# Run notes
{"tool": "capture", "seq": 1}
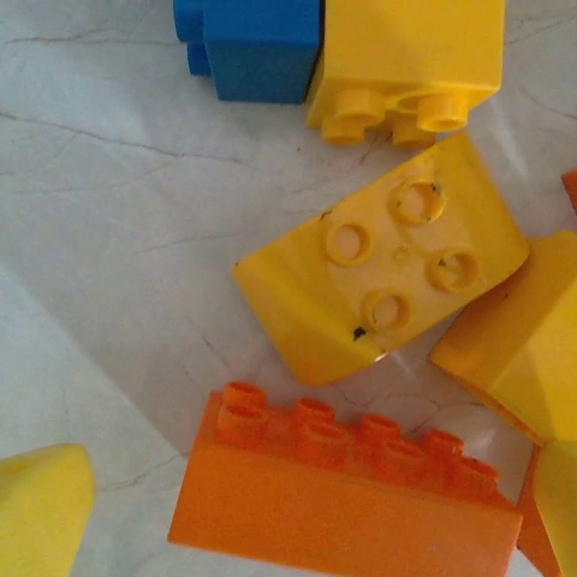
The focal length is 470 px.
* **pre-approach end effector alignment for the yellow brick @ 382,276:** right by 14 mm / up by 33 mm
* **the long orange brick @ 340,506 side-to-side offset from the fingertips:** right by 5 mm
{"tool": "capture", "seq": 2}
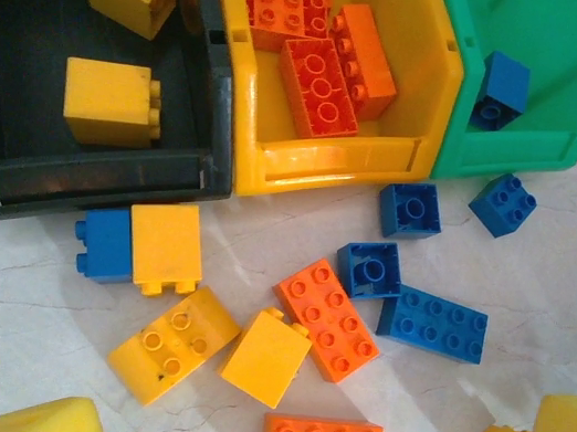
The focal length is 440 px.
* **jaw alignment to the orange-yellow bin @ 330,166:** right by 9 mm / up by 12 mm
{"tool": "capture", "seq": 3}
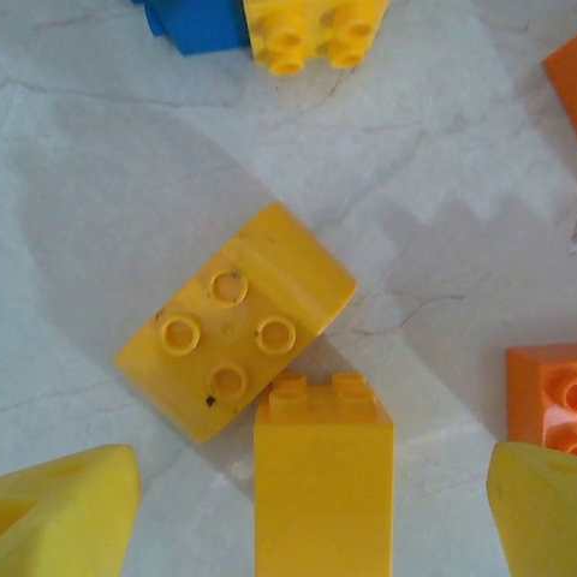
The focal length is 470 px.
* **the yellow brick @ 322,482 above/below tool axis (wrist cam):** down by 9 mm
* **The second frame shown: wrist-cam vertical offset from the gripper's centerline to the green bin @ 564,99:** up by 39 mm
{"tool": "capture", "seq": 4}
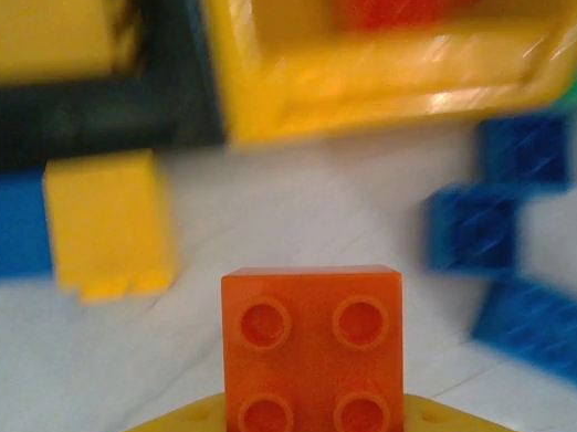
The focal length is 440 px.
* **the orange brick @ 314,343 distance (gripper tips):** 28 mm
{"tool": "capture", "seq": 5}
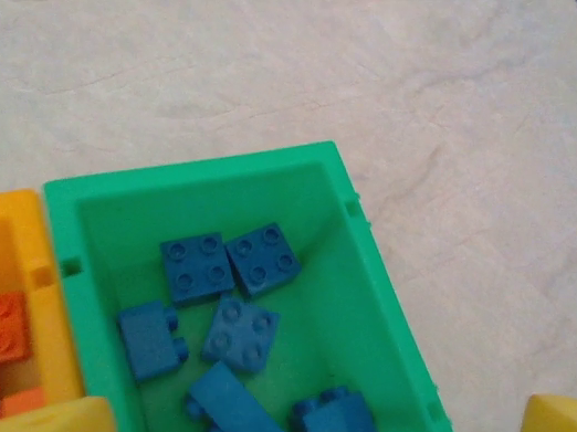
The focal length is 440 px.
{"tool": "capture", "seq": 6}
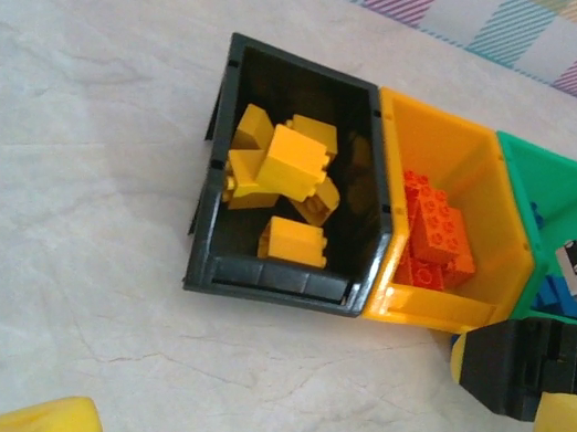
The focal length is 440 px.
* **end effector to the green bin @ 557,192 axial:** 356 mm
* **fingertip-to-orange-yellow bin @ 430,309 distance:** 235 mm
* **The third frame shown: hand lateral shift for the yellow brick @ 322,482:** right by 2 mm
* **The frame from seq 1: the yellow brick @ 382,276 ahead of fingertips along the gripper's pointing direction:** 18 mm
